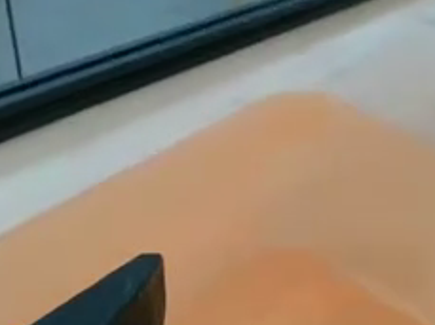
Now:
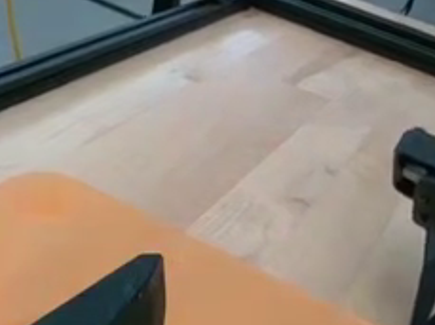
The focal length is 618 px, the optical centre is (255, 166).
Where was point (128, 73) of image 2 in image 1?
[365, 17]
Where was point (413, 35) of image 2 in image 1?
out of view
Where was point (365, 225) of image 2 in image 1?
out of view
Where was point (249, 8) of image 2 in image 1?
out of view
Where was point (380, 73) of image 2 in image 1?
out of view
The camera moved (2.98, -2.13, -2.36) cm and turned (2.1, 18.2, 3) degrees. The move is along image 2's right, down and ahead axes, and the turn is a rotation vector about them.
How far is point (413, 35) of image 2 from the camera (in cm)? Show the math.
In image 1: out of view, so can't triangulate
Depth by eye ≈ 68.7 cm
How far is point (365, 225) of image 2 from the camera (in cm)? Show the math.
In image 1: out of view, so can't triangulate
Depth by eye ≈ 38.6 cm
